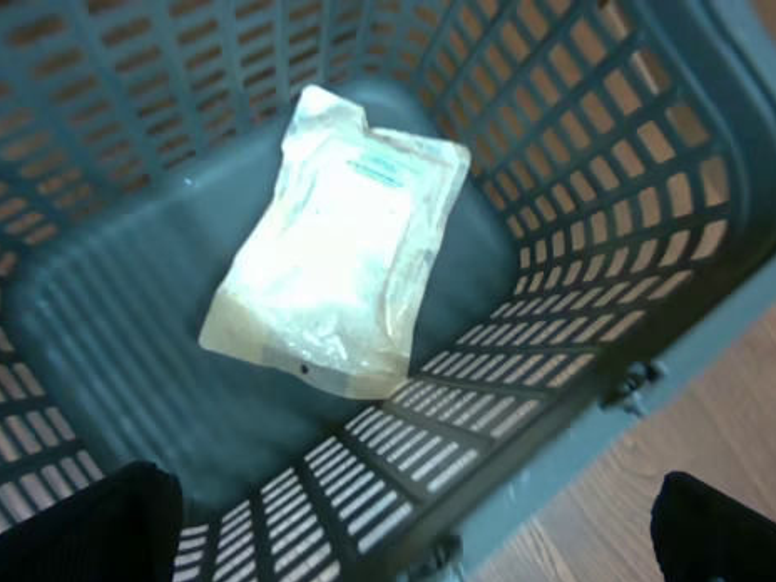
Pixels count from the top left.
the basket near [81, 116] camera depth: 29.7cm.
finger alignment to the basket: Left by 18.2cm / up by 3.4cm.
